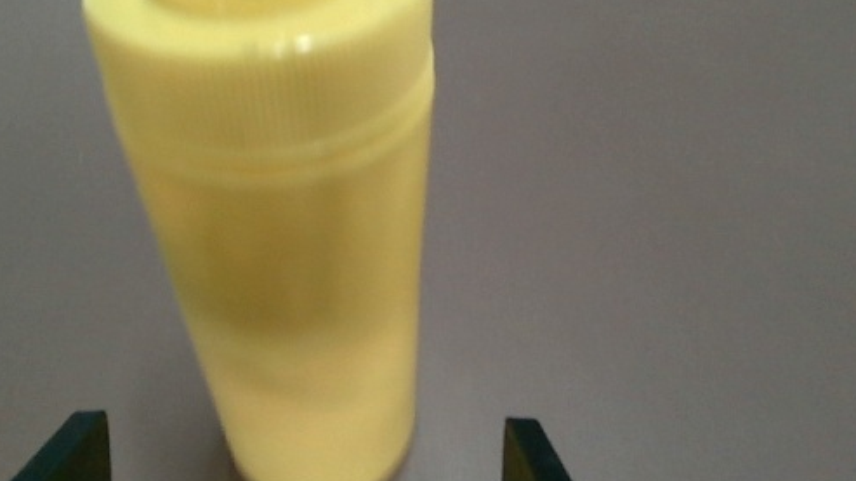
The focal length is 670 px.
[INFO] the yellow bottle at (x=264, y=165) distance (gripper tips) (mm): 88
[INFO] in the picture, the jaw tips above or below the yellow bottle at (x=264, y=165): below
